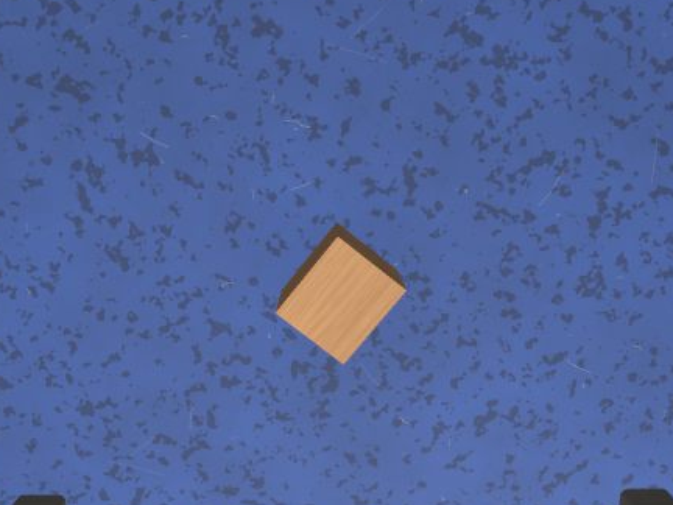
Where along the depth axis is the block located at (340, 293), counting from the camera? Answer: 10.2 in
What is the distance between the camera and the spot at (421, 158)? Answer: 11.1 in
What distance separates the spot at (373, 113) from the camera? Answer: 11.0 in
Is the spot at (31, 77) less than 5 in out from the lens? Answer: no
